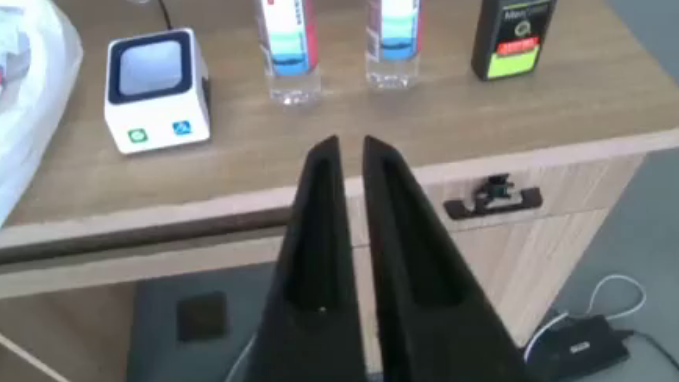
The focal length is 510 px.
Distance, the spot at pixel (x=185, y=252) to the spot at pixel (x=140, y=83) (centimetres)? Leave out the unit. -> 20.3
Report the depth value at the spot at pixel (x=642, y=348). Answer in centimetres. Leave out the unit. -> 120.3
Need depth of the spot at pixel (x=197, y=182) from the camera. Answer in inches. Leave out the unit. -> 20.3
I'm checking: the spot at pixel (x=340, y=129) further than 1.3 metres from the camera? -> No.
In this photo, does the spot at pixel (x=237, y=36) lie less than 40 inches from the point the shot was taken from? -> Yes.
